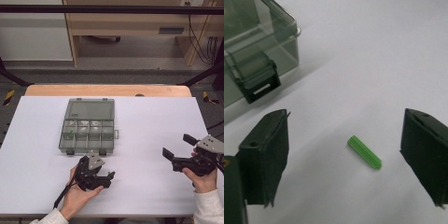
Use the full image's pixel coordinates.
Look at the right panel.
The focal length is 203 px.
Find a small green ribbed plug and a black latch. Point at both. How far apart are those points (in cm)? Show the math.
Small green ribbed plug: at (365, 152), depth ~ 12.7 cm
Black latch: at (259, 86), depth ~ 13.6 cm
Offset across the image ~ 8.1 cm
Depth offset = 13.6 - 12.7 = 0.9 cm
Straight-line distance = sqrt(offset across the image**2 + depth offset**2) = sqrt(8.1**2 + 0.9**2) = 8.1 cm
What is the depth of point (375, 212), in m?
0.114
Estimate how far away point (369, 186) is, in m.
0.121
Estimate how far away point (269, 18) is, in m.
0.157
